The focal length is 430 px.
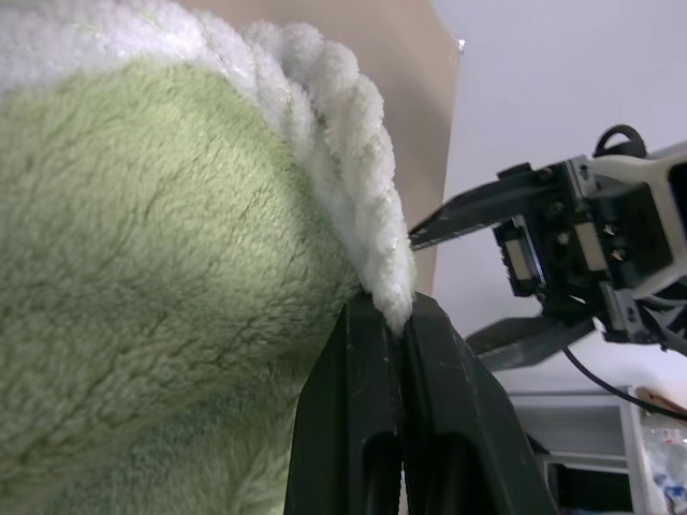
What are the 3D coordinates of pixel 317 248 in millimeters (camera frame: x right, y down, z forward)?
(-5, -2, 86)

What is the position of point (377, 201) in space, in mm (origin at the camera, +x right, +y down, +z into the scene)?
(7, -11, 82)

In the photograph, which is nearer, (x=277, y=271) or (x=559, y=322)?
(x=277, y=271)

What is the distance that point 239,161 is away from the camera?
83mm

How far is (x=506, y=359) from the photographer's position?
140 mm

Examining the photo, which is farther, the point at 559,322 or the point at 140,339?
the point at 559,322

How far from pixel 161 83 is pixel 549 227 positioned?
0.144 meters

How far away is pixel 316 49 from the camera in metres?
0.097

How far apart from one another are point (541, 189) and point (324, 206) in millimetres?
108

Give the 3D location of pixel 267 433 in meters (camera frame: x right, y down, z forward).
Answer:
(-0.014, 0.033, 0.080)

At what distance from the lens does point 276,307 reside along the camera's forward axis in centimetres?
8.1

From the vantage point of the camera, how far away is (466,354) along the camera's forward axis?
71 millimetres

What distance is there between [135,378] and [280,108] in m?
0.061

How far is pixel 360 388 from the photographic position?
0.205 ft

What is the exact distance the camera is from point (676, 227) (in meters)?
0.145

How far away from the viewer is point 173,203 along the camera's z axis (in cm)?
7.1

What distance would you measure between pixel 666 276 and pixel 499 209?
0.207ft

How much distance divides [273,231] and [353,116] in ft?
0.090

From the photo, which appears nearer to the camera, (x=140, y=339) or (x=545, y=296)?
(x=140, y=339)

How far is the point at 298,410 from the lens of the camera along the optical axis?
64 millimetres
